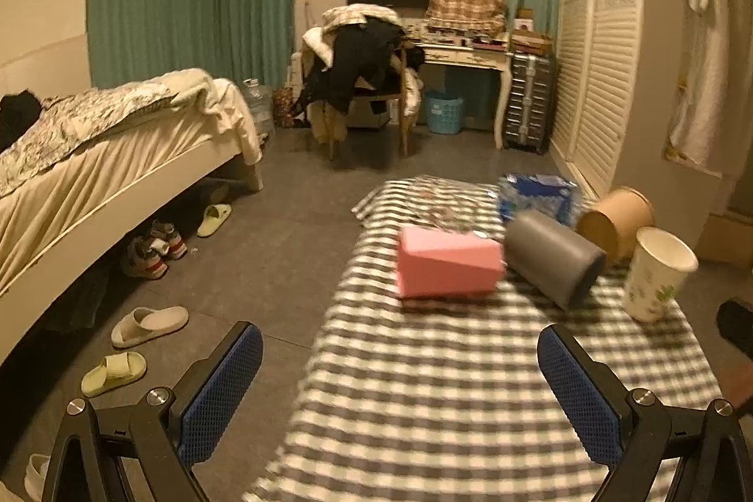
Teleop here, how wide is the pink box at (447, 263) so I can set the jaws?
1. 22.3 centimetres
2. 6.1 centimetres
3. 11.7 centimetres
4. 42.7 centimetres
2
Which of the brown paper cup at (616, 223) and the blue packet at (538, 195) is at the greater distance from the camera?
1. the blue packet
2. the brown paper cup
1
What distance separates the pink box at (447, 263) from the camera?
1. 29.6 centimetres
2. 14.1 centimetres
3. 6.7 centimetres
1
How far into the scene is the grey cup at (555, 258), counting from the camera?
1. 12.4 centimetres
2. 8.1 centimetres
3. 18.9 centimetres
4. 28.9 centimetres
4
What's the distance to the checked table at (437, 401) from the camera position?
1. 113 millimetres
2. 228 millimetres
2
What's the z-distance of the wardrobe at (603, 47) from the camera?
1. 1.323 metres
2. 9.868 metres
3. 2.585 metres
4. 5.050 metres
1
